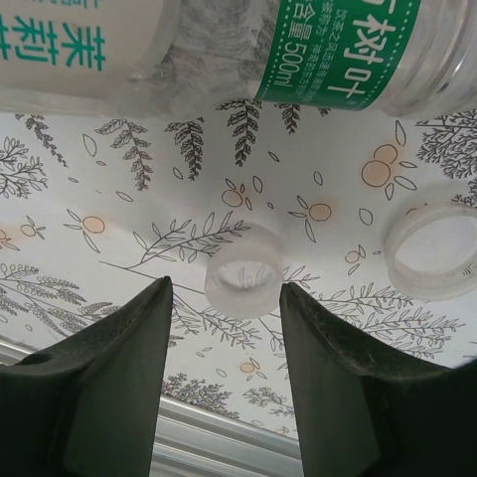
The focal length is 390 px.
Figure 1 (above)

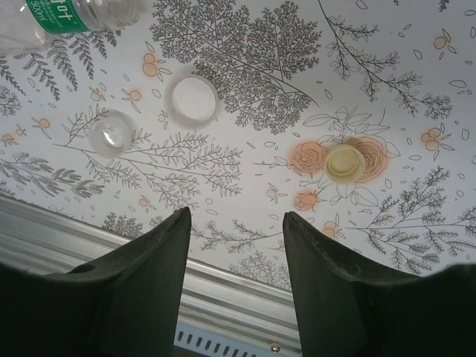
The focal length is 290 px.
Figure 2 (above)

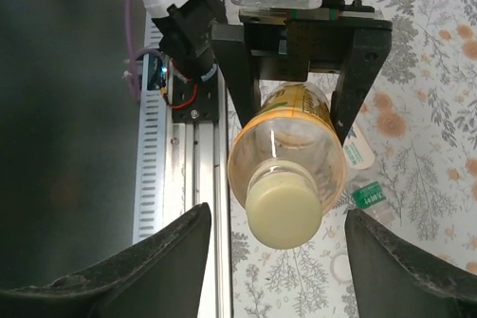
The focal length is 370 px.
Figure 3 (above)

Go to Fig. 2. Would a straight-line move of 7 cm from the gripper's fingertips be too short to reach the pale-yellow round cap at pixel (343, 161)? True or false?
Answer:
true
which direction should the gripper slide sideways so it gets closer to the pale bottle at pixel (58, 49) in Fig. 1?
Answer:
left
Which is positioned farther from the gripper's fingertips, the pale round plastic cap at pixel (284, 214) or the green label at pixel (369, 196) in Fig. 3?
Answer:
the green label
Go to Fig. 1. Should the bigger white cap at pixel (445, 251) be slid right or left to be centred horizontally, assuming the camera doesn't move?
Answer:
left
